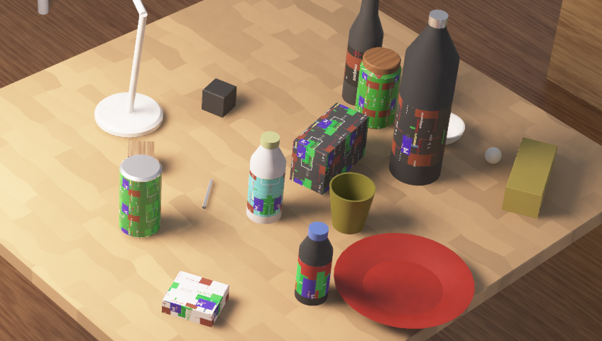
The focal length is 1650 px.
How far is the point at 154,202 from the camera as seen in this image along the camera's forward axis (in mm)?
2553

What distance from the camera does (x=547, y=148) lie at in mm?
2779

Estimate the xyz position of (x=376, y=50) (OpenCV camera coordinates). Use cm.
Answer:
(13.0, -20.5, 282.3)

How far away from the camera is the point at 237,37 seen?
3.056 m

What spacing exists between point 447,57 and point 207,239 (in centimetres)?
47.8

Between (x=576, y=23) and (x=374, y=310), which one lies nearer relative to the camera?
(x=374, y=310)

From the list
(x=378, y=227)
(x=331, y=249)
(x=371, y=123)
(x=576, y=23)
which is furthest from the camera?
(x=576, y=23)

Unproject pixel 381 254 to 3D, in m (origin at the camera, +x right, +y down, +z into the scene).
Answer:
(0.127, 0.133, 2.594)

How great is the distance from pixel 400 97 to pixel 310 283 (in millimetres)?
387

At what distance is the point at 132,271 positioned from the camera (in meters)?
2.530

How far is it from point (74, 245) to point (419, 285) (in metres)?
0.540

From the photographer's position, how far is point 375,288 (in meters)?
2.538

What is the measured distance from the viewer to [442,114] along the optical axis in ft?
8.759

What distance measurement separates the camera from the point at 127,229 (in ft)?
8.470

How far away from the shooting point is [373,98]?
9.252 ft

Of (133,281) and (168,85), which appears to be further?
(168,85)

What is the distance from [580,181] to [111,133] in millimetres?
799

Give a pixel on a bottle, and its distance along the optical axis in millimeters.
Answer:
[266,180], 2587 millimeters
